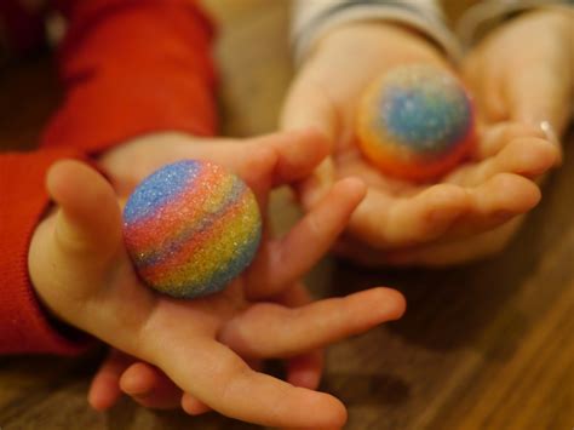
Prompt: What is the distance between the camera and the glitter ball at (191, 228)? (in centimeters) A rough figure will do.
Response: 24 centimeters.

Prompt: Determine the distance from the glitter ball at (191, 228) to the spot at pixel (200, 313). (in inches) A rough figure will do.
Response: 1 inch.

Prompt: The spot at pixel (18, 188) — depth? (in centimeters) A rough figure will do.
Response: 27 centimeters.

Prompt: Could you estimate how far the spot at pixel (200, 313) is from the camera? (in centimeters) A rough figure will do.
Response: 26 centimeters.

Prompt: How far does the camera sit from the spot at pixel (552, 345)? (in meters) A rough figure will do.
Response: 0.29 meters.

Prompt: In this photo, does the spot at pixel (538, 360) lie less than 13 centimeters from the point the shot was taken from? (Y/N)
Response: N.

